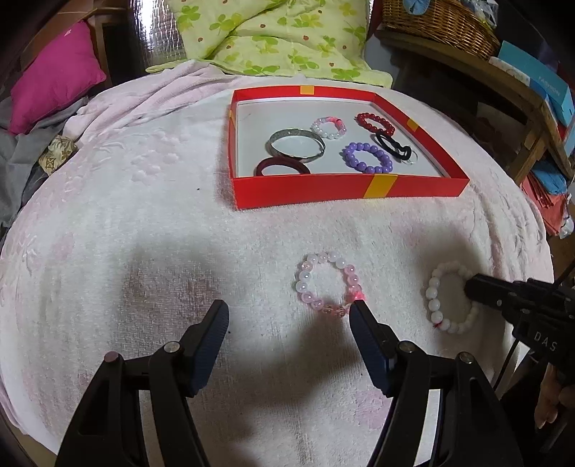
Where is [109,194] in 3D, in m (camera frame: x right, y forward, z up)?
(-0.205, 0.188, 0.060)

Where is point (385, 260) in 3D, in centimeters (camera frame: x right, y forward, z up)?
(7.5, 15.8, -1.1)

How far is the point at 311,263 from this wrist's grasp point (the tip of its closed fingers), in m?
0.035

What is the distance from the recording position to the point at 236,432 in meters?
0.093

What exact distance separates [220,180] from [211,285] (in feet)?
0.370

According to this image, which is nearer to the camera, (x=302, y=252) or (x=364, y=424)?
(x=364, y=424)

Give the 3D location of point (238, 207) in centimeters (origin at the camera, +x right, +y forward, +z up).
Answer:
(-3.9, 17.5, 3.2)

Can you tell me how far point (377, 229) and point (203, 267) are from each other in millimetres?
141

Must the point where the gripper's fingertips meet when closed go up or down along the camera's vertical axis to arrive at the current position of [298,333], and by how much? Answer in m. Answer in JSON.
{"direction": "down", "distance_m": 0.018}

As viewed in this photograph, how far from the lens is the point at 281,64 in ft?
1.695

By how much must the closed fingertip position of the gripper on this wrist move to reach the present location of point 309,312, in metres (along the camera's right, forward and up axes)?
(0.015, 0.005, -0.007)

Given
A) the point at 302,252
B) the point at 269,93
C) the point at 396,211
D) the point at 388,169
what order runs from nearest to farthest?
the point at 302,252, the point at 396,211, the point at 388,169, the point at 269,93

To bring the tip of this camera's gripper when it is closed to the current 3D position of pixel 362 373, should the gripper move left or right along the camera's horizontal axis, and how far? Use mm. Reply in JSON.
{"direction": "right", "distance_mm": 47}

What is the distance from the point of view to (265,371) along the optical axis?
0.376 ft

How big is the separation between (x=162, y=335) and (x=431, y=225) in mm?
242

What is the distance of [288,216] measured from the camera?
0.178m

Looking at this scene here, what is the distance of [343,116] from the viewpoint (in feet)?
0.953

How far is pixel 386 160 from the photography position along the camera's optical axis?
217 millimetres

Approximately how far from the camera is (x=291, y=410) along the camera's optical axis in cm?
10.3

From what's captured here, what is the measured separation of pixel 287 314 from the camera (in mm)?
134

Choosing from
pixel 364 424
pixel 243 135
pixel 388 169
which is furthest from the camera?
pixel 243 135

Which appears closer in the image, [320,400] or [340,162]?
[320,400]

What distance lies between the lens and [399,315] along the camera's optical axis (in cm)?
13.4

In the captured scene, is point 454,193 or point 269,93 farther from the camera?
point 269,93

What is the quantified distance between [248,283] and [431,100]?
1.181m

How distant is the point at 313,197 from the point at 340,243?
0.149ft

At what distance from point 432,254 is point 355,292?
8.6cm
